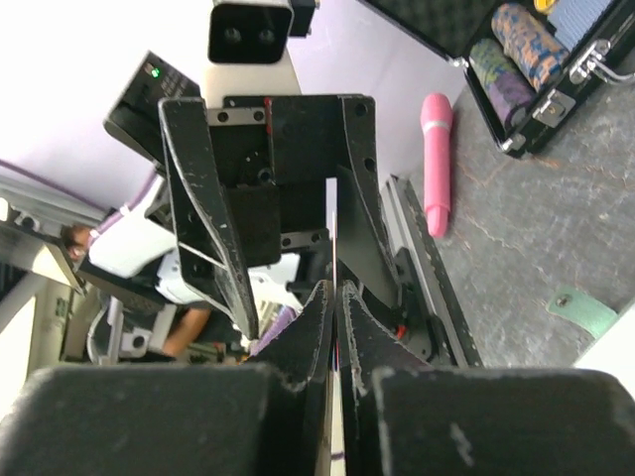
Operator: How long would a straight line from the surface at [300, 36] to the surface at [472, 87] be in cm?
Robot: 33.7
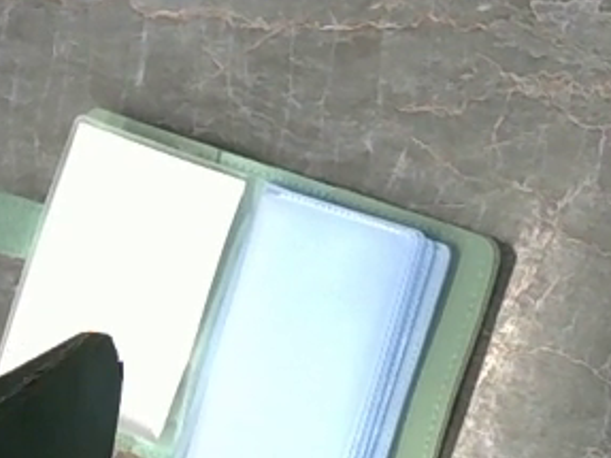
Operator: How long would a straight line from the surface at [456, 54] to the surface at [565, 52] be in cm?
Robot: 3.3
